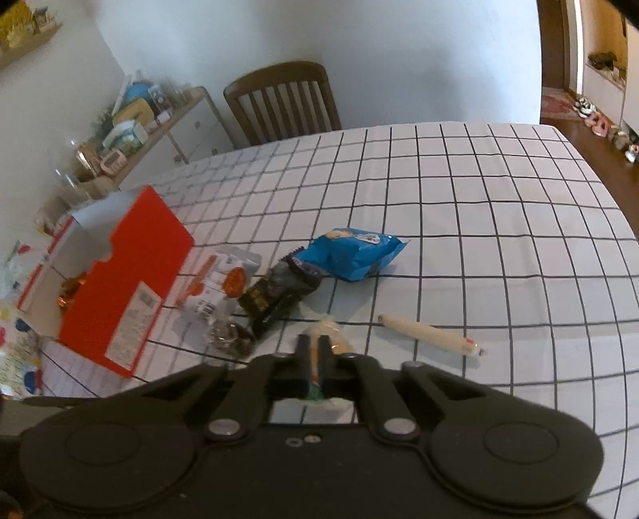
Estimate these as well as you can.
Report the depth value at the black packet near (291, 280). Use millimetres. The camera is 252 millimetres from the black packet near (291, 280).
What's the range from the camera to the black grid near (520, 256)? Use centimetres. That's 21.9 centimetres.
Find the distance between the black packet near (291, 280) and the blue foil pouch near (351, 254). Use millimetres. Around 57 millimetres, point to point.
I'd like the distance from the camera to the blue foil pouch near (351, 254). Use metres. Around 0.228 metres.
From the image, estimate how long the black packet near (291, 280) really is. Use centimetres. Approximately 7.1 centimetres.
